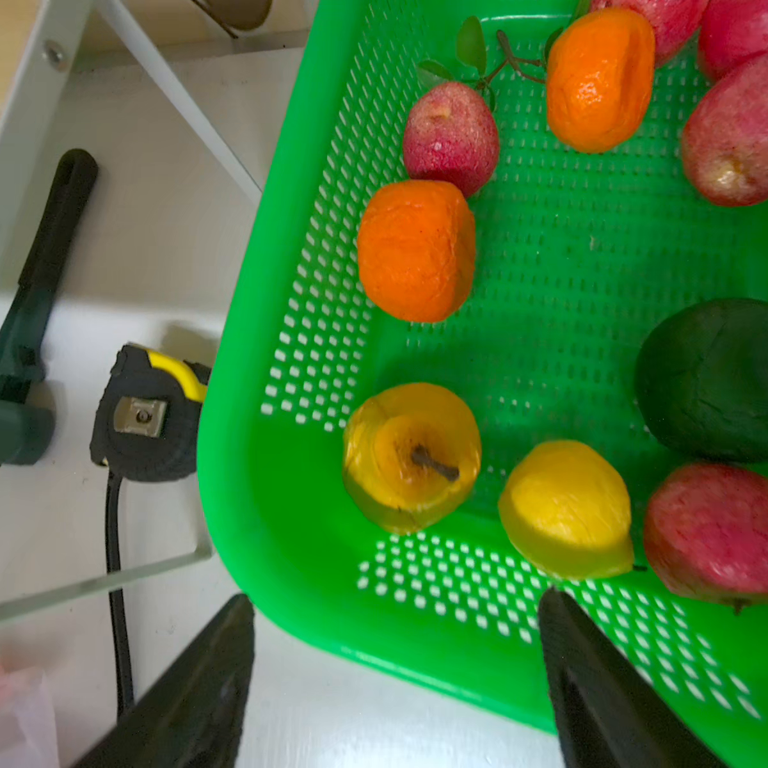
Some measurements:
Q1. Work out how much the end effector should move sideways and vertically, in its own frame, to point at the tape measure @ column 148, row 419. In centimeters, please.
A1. Shift 13.8 cm left and 4.3 cm down.

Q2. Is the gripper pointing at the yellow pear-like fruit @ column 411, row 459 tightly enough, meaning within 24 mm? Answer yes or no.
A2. Yes

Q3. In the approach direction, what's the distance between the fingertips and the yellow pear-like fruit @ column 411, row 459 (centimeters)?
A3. Around 6.4 cm to go.

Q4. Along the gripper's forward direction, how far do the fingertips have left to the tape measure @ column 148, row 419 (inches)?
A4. 5.7 in in the pointing direction.

